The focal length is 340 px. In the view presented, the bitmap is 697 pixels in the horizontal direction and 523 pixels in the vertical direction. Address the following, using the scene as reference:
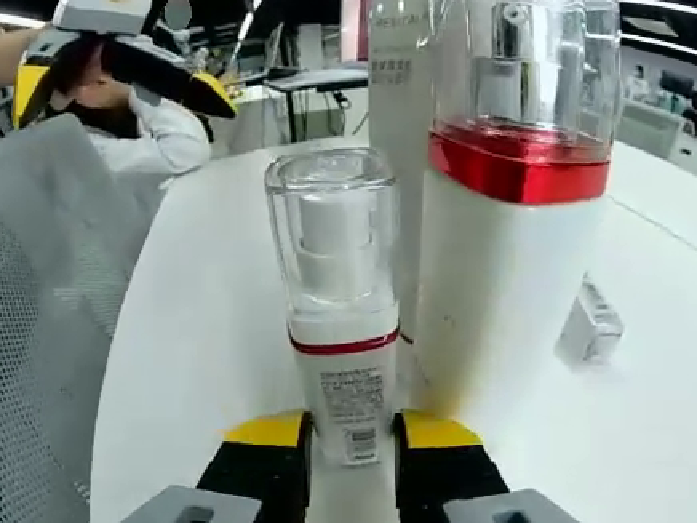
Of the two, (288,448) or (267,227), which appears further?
(267,227)

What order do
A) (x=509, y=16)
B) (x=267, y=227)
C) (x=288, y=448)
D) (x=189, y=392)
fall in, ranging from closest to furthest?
1. (x=509, y=16)
2. (x=288, y=448)
3. (x=189, y=392)
4. (x=267, y=227)

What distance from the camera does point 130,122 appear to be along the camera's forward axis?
54.4 centimetres

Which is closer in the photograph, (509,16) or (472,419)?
(509,16)

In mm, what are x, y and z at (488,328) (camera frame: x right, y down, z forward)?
(33, 16, 74)

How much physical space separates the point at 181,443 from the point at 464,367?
0.455ft

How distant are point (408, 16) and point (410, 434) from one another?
0.13 m

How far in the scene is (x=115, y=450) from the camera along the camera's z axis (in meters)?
0.12

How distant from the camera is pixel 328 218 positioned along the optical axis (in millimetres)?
65

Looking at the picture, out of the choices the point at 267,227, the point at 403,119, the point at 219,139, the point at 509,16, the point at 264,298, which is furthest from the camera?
the point at 219,139

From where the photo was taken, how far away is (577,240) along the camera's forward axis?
6.3 centimetres

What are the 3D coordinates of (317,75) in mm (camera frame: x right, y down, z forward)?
(-77, -446, 721)

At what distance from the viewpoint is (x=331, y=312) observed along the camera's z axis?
77mm

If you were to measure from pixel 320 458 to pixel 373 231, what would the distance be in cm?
11.4

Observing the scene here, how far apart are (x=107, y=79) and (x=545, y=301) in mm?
314

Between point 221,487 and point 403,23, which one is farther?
point 403,23

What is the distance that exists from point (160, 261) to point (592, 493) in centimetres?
35.7

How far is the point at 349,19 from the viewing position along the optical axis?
781 millimetres

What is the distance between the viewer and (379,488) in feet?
0.39

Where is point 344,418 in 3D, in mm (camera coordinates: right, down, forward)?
(-1, 48, 95)

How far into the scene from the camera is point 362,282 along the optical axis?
7.4cm

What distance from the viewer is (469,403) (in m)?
0.09

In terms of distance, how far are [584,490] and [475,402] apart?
0.09 m
